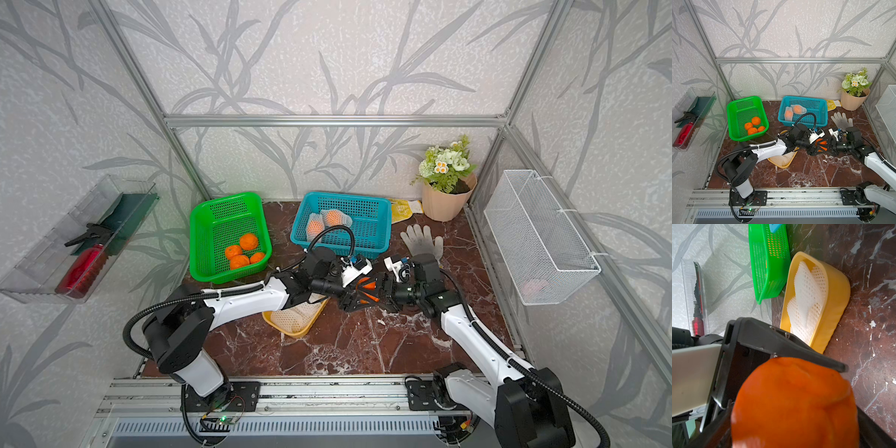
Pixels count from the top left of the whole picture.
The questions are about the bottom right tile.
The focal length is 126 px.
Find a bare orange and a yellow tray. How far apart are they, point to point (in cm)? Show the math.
Bare orange: at (795, 398), depth ≈ 6.1 cm
Yellow tray: at (836, 305), depth ≈ 21.4 cm
Gap across the image ≈ 10.7 cm
Depth gap = 21.4 - 6.1 = 15.3 cm
Total distance = √(gap across the image² + depth gap²) = √(10.7² + 15.3²) = 18.7 cm
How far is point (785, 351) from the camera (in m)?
0.087
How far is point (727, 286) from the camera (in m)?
0.668
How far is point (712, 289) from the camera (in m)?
0.645
